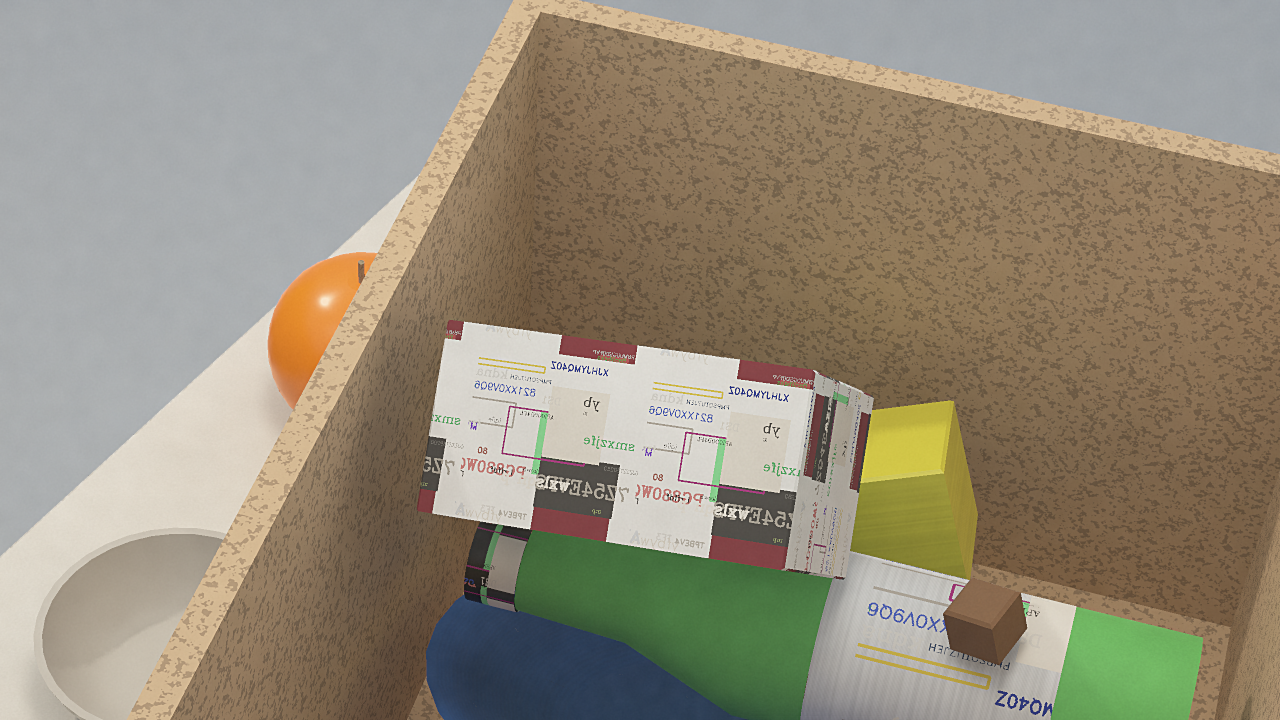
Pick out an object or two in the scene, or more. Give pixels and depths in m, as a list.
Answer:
- cube (985,621): 0.833 m
- box (647,448): 0.809 m

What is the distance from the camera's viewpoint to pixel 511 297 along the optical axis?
3.287 feet

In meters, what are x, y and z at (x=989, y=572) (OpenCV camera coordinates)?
(0.133, 0.081, 1.061)

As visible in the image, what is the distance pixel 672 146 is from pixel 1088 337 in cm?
16.0

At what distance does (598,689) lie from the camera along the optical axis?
0.951 m

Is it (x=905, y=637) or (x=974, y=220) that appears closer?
(x=905, y=637)

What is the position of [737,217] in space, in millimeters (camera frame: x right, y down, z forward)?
(34, -50, 979)

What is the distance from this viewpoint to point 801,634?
0.860 meters

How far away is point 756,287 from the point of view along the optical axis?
0.999m

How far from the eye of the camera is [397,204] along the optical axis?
3.930ft

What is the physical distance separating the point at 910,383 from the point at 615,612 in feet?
0.585

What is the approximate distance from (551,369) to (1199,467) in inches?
11.40

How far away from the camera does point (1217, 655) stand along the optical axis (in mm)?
1038

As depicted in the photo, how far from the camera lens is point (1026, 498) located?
1.033 metres

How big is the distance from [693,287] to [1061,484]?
0.506ft

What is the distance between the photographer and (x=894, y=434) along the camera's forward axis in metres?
0.960

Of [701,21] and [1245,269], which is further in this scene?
[701,21]

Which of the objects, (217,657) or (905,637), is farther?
(905,637)
